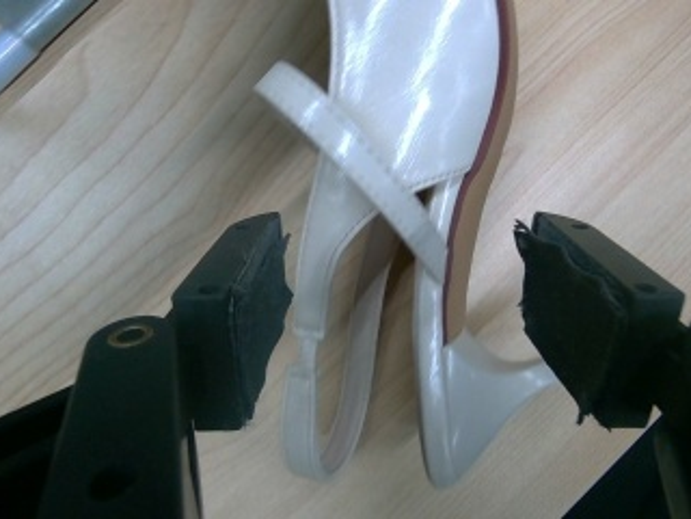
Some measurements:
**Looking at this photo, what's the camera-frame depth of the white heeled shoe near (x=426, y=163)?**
Looks like 0.123 metres.

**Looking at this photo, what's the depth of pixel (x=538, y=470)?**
Looks like 0.187 metres.

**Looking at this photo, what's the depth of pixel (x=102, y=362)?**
Looks like 0.070 metres.

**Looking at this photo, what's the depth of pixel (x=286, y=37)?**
Looks like 0.175 metres.

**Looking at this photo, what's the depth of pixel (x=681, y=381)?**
Looks like 0.069 metres.

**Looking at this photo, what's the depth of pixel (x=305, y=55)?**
Looks like 0.175 metres.

